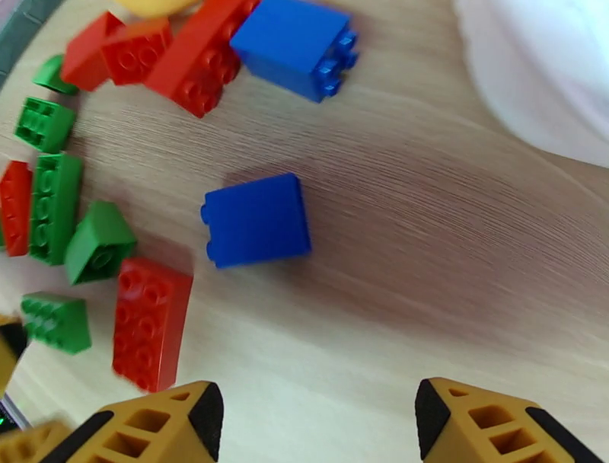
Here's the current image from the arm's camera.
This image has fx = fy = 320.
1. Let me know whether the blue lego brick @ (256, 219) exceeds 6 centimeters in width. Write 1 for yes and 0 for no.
0
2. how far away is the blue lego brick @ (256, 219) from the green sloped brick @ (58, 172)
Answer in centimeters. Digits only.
12.6
